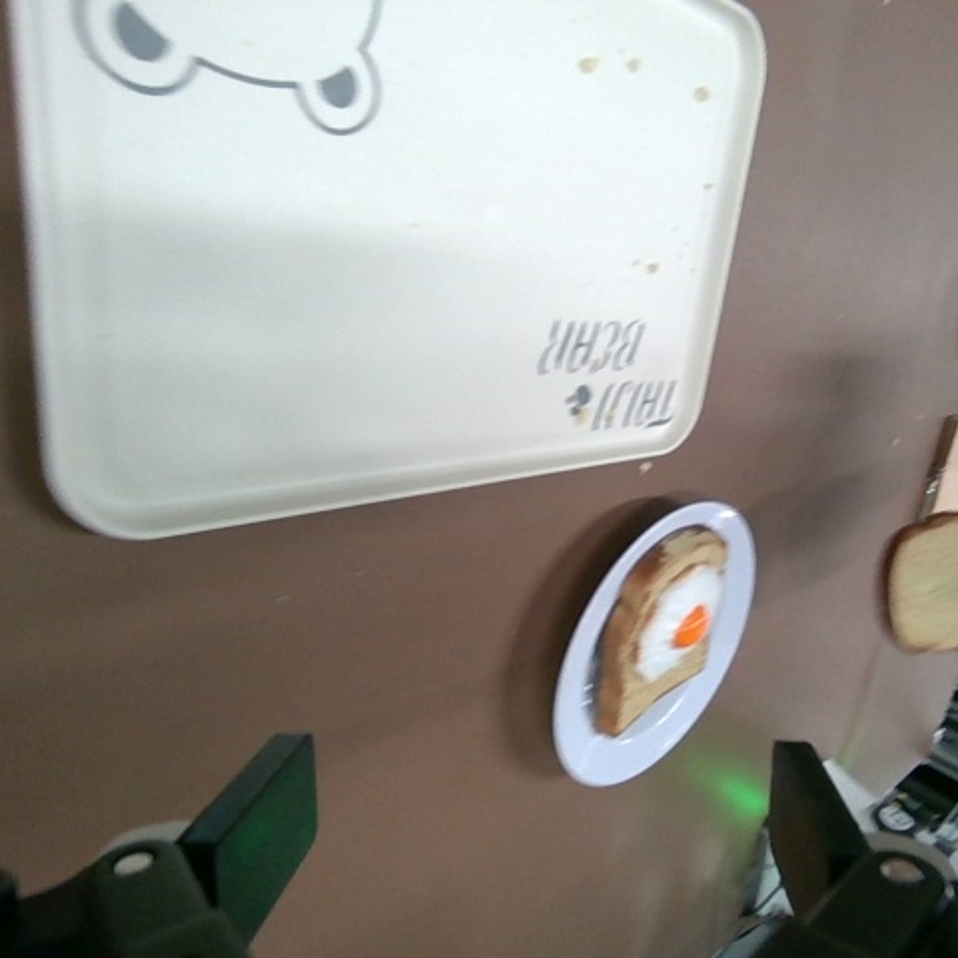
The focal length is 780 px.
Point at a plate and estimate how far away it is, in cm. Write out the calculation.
Position in the image: (597, 759)
Edges: (584, 783), (724, 503)
Size in the image = sqrt((724 - 584)^2 + (783 - 503)^2) = 313 px
Real size: about 21.9 cm
Depth = focal length * real size / size in the image = 780 * 21.9 / 313 = 54.6 cm
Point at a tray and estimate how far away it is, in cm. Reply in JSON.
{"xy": [368, 250], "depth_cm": 32.6}
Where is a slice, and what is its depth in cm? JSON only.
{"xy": [655, 643], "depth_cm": 51.8}
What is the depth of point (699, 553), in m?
0.522
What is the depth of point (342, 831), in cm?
42.5
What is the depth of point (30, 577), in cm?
27.4
